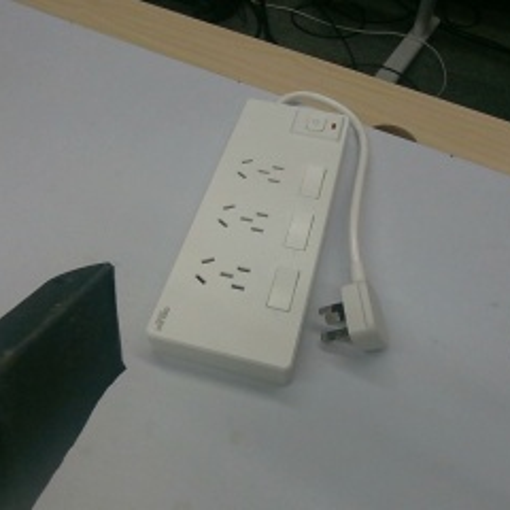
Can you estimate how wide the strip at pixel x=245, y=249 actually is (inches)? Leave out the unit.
3.3
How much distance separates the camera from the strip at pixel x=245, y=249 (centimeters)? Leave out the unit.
29.3
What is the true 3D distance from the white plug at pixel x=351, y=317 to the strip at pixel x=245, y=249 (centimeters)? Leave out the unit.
8.0
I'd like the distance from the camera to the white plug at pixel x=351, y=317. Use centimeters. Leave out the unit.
26.1
